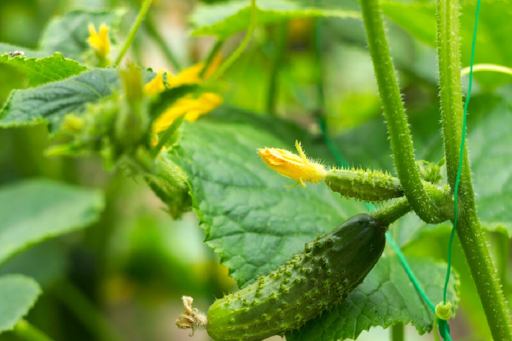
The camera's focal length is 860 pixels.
**I want to know how far the large green leaf seen at (281, 220) is from the camera.
A. 35.5cm
B. 8.8cm
C. 17.7cm**
A. 35.5cm

**I want to know how far the point at (474, 140) is from the camera.
A. 89.8cm
B. 188.1cm
C. 394.1cm
D. 42.9cm**
D. 42.9cm

**I want to know how far the point at (230, 188) is from the camera.
A. 192.6cm
B. 63.2cm
C. 36.2cm
D. 110.3cm**
C. 36.2cm

**I want to know how far the point at (308, 285) is from the camera.
A. 112.4cm
B. 59.7cm
C. 31.7cm
D. 211.8cm**
C. 31.7cm

**I want to know how far the point at (210, 196) is from the camera.
A. 35.2cm
B. 19.1cm**
A. 35.2cm

